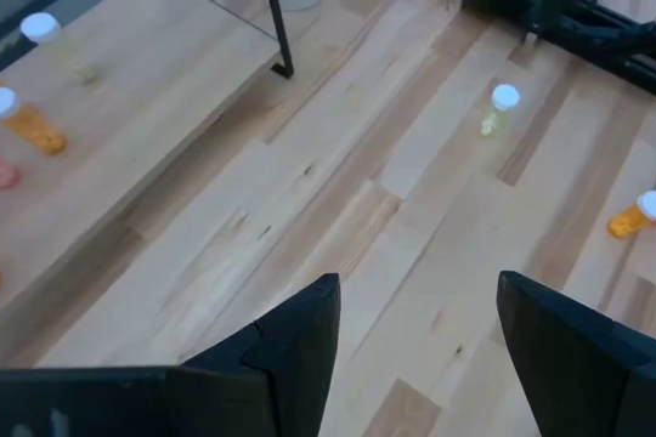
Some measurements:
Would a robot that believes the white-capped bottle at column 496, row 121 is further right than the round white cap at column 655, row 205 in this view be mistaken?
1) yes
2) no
1) yes
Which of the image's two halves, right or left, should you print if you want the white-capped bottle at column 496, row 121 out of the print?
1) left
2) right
1) left
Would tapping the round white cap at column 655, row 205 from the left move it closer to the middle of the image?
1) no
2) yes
1) no
